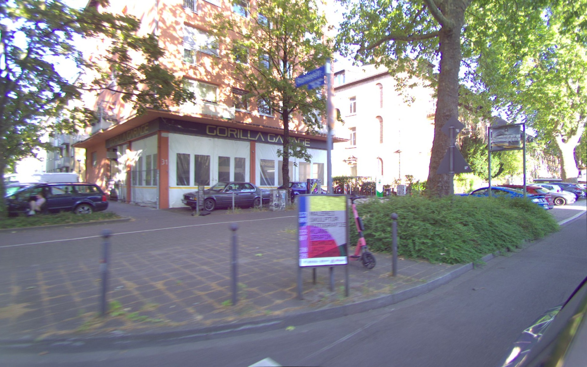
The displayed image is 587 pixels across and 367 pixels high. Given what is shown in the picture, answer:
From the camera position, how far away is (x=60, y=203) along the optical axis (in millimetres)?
11867

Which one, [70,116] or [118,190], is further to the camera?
[118,190]

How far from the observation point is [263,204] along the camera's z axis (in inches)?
725

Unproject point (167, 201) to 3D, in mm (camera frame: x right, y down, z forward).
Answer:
(-6269, 1072, 15663)

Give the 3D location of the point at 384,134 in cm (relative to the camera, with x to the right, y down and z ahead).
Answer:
(1031, -478, 3282)

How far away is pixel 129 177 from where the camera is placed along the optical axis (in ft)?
63.8

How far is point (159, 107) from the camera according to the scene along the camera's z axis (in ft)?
43.5

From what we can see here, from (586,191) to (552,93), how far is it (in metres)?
9.98

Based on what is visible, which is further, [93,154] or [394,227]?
[93,154]

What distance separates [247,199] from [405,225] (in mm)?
10622

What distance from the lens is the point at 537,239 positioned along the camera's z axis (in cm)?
840

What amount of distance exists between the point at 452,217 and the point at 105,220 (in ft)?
35.9

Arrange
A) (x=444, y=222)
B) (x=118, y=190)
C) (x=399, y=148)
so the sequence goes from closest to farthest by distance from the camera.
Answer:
(x=444, y=222) < (x=118, y=190) < (x=399, y=148)

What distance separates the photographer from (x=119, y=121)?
17.2 meters

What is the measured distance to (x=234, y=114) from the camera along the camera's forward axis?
1701 centimetres

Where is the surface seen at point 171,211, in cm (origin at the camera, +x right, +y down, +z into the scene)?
(-559, 142, 1442)

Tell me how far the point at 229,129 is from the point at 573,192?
2915 centimetres

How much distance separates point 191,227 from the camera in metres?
9.56

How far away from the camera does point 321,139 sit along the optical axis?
75.7 ft

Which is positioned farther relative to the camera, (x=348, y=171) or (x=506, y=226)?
(x=348, y=171)

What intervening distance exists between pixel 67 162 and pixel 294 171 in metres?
30.1

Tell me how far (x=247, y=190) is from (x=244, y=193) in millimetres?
244

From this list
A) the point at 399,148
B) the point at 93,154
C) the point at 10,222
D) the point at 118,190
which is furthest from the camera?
the point at 399,148
